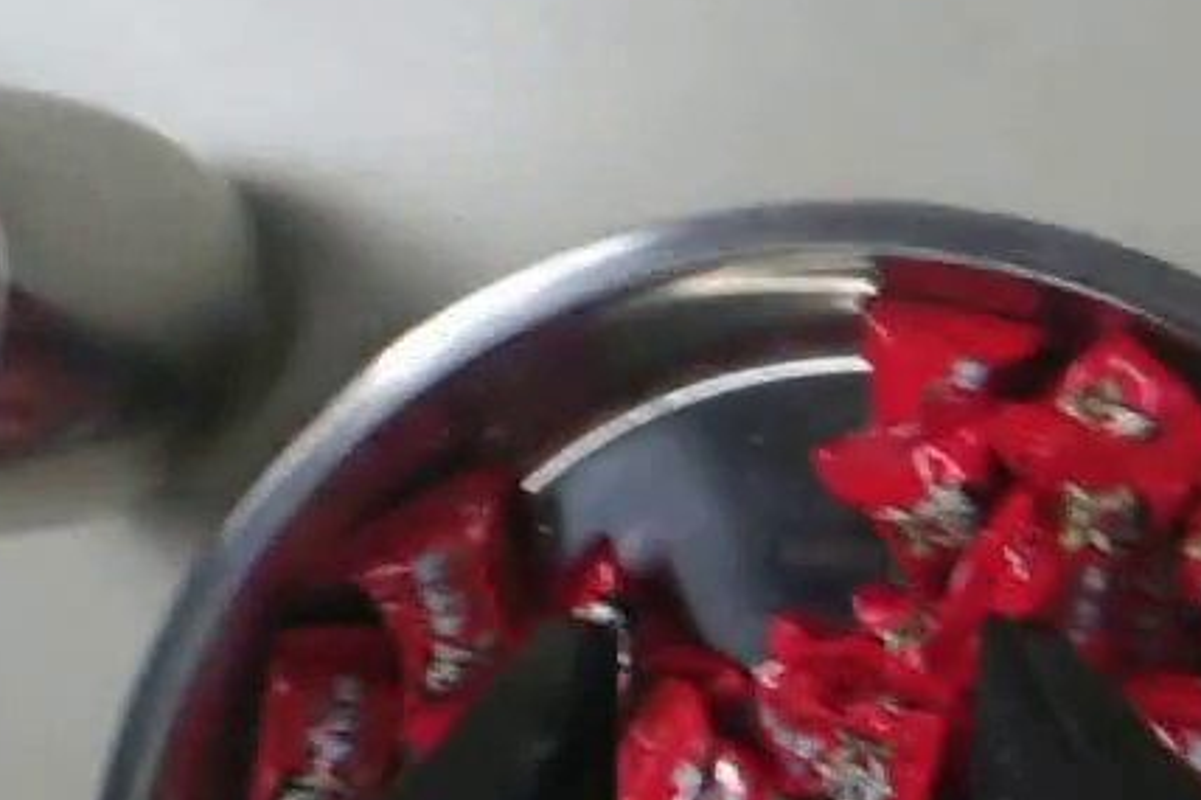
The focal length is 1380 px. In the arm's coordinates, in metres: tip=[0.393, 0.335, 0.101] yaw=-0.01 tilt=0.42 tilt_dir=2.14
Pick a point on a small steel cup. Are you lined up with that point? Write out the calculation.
Small steel cup: at (82, 256)
Where the gripper would land: (933, 552)
Error right in the image ~ -0.114 m
Error up in the image ~ 0.042 m
Image right, in the arm's axes = (cos(yaw), sin(yaw)) = (cos(-0.01), sin(-0.01)) = (1.000, -0.010)
Image up, in the arm's axes = (-sin(yaw), cos(yaw)) = (0.010, 1.000)
Move = error right * image right + error up * image up = -0.114 * (1.000, -0.010) + 0.042 * (0.010, 1.000) = (-0.114, 0.043) m
Target = tip + move = (0.393, 0.335) + (-0.114, 0.043) = (0.279, 0.378) m
Distance to move = sqrt((-0.114)**2 + 0.043**2) = 0.122 m
Lined up (within 0.02 m)? 0.122 >= 0.02, so no
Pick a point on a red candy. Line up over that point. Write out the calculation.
Red candy: at (332, 714)
Where the gripper would land: (933, 552)
Error right in the image ~ -0.098 m
Error up in the image ~ -0.031 m
Image right, in the arm's axes = (cos(yaw), sin(yaw)) = (cos(-0.01), sin(-0.01)) = (1.000, -0.010)
Image up, in the arm's axes = (-sin(yaw), cos(yaw)) = (0.010, 1.000)
Move = error right * image right + error up * image up = -0.098 * (1.000, -0.010) + (-0.031) * (0.010, 1.000) = (-0.098, -0.030) m
Target = tip + move = (0.393, 0.335) + (-0.098, -0.030) = (0.295, 0.305) m
Distance to move = sqrt((-0.098)**2 + (-0.030)**2) = 0.102 m
Lined up to begin with (within 0.02 m)? 0.102 >= 0.02, so no
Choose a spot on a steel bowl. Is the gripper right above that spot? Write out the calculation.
Steel bowl: at (655, 374)
Where the gripper would land: (933, 552)
Error right in the image ~ -0.048 m
Error up in the image ~ 0.026 m
Image right, in the arm's axes = (cos(yaw), sin(yaw)) = (cos(-0.01), sin(-0.01)) = (1.000, -0.010)
Image up, in the arm's axes = (-sin(yaw), cos(yaw)) = (0.010, 1.000)
Move = error right * image right + error up * image up = -0.048 * (1.000, -0.010) + 0.026 * (0.010, 1.000) = (-0.048, 0.026) m
Target = tip + move = (0.393, 0.335) + (-0.048, 0.026) = (0.345, 0.361) m
Distance to move = sqrt((-0.048)**2 + 0.026**2) = 0.055 m
Lined up (within 0.02 m)? 0.055 >= 0.02, so no
